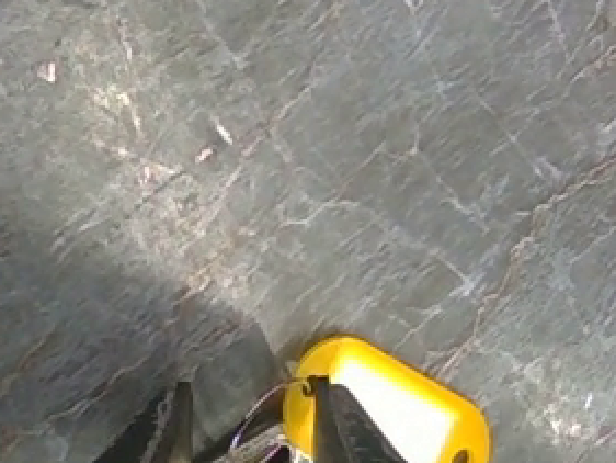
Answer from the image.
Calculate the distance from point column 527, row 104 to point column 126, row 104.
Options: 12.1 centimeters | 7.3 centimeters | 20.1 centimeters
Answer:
7.3 centimeters
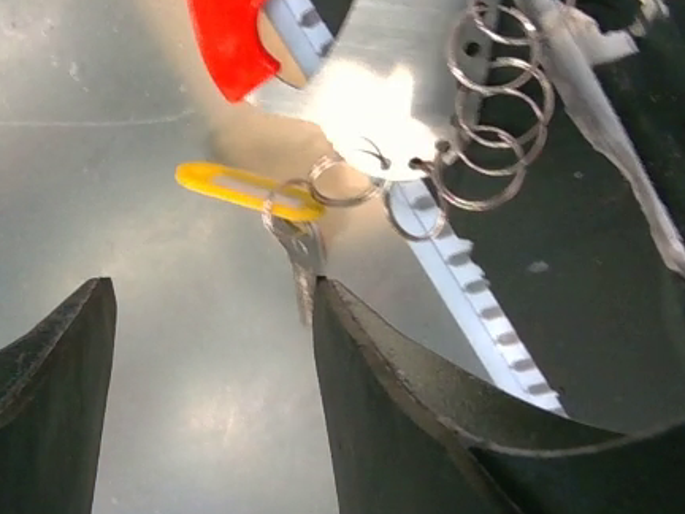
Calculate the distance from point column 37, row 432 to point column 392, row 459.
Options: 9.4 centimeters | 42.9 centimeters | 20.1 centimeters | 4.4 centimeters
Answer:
4.4 centimeters
